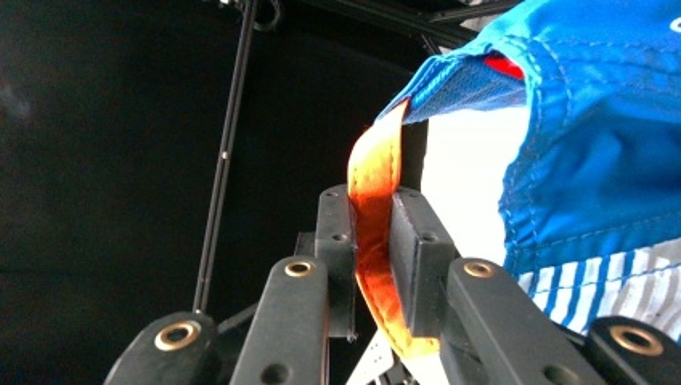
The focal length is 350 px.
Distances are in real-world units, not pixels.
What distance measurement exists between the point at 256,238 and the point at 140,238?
393 mm

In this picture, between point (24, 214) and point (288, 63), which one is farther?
point (288, 63)

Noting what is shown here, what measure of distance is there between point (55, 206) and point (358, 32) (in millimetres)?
1388

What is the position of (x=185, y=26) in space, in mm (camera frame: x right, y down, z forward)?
(-598, -642, 1343)

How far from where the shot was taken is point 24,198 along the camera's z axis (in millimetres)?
1127

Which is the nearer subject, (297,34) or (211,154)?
(211,154)

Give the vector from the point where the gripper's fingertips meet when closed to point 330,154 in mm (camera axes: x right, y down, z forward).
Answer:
(-50, -164, 1365)

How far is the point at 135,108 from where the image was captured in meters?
1.250

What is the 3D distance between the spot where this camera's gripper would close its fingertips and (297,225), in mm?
1291

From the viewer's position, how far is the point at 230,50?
1.384 meters

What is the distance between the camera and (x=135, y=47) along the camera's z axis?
1279 millimetres

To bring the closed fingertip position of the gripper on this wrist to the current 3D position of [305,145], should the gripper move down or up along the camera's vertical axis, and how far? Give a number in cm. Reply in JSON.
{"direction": "up", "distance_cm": 20.1}

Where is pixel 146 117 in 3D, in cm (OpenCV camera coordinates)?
(-69.8, -26.9, 125.7)

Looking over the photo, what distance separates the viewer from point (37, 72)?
1.177 meters

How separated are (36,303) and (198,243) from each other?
20.08 inches

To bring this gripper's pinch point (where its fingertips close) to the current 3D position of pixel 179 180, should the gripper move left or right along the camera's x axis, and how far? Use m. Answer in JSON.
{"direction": "left", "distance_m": 0.591}

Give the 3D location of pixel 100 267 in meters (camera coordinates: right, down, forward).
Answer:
(-0.803, 0.252, 1.162)

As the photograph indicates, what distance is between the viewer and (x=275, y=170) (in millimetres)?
1387

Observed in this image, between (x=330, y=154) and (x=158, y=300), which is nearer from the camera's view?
(x=158, y=300)

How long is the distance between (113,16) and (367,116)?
1.044 m

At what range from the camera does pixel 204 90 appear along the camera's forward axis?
1329 mm

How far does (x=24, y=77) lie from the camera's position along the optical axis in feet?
3.818

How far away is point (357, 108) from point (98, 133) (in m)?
0.998

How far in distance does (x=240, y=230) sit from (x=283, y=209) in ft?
0.598

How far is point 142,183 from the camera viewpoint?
4.021 feet
